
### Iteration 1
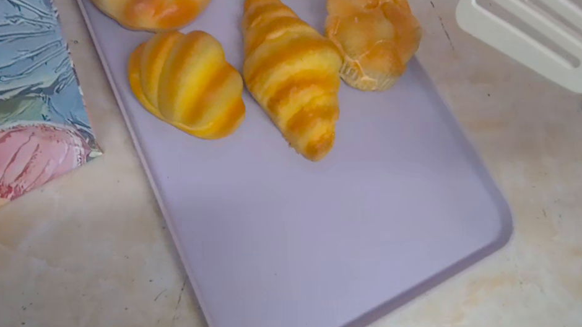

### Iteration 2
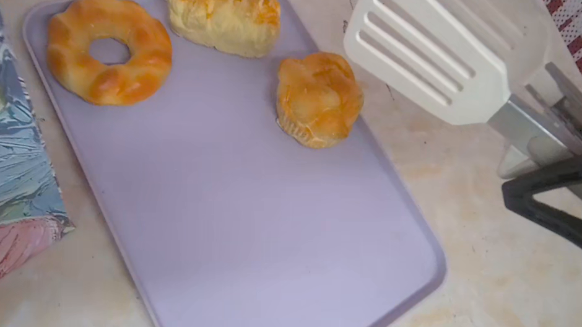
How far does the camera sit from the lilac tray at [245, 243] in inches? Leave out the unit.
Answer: 14.1
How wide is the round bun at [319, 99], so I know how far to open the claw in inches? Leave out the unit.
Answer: 3.1
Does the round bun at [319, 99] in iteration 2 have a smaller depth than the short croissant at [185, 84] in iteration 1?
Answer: no
